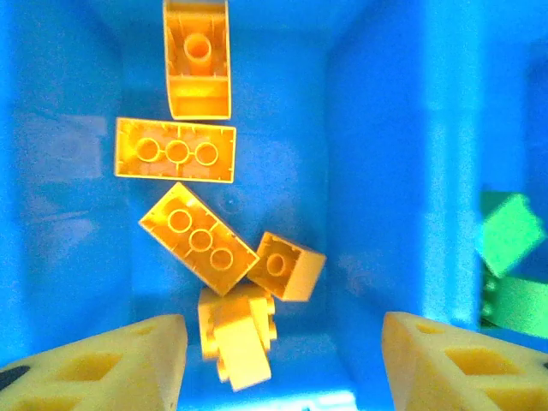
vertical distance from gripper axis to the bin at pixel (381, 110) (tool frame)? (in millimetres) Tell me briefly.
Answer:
Should be 46 mm up.
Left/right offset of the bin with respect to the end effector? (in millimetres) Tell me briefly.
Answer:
43 mm to the right or so.
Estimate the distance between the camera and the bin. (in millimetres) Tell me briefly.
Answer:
Somewhere near 147 mm.
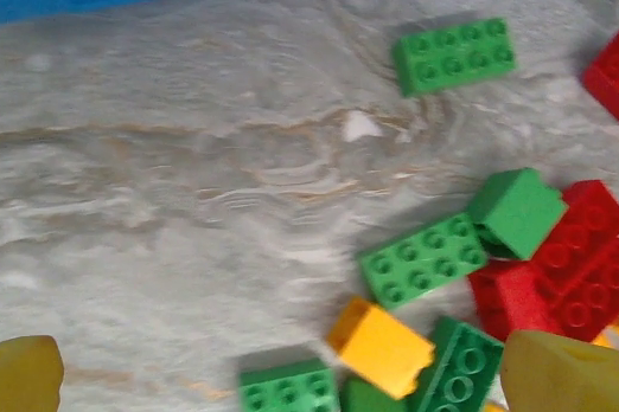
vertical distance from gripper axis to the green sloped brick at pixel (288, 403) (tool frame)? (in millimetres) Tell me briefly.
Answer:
Should be 128 mm down.
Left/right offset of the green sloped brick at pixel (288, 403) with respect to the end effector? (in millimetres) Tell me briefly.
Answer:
6 mm to the right or so.
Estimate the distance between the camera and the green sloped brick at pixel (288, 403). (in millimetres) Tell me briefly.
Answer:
Somewhere near 233 mm.
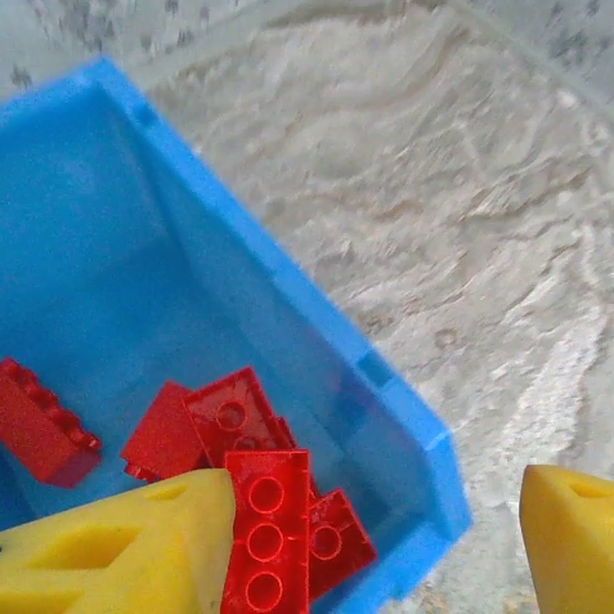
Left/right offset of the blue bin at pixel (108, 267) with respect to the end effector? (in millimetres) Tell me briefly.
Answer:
149 mm to the left or so.
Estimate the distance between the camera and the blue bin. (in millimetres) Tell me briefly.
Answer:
Somewhere near 281 mm.
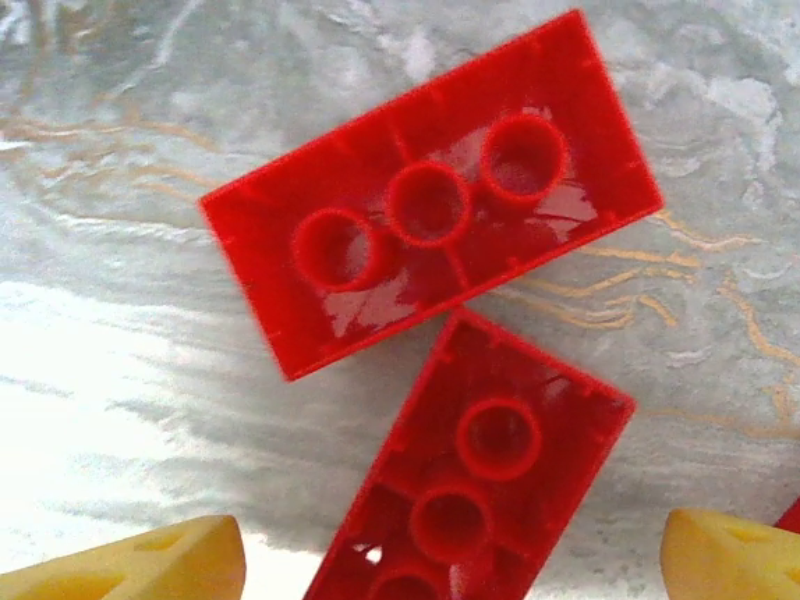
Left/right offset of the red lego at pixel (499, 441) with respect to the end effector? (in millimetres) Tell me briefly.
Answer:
8 mm to the right or so.
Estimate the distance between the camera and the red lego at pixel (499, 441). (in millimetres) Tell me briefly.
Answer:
Somewhere near 96 mm.
